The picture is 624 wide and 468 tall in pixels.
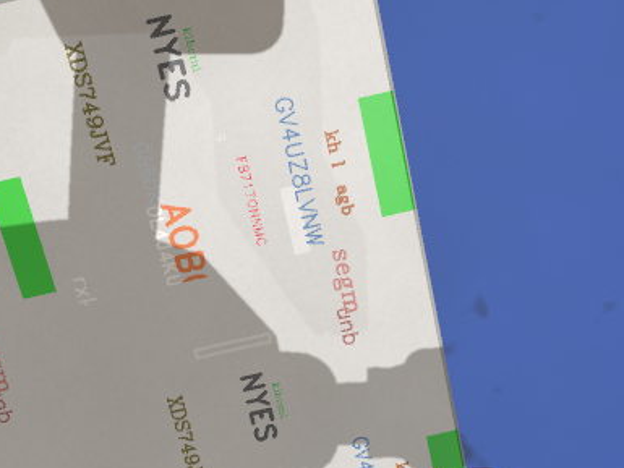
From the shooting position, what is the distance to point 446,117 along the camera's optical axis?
0.627ft

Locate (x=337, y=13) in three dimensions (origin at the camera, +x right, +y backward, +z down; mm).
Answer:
(4, -135, -36)

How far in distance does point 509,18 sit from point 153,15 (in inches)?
3.53

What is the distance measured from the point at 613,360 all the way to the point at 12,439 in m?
0.145

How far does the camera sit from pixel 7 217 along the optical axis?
0.458 feet

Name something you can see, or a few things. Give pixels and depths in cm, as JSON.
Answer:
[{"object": "box", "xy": [109, 261], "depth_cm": 14.3}]

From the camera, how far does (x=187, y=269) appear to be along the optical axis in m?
0.144

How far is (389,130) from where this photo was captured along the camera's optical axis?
0.460 feet

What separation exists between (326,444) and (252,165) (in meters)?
0.055

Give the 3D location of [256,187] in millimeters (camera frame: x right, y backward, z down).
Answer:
(-10, -141, -8)

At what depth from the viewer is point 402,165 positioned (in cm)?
14.2

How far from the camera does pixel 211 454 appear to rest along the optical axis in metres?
0.153

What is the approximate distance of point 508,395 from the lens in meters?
0.210

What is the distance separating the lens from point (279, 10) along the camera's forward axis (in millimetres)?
134
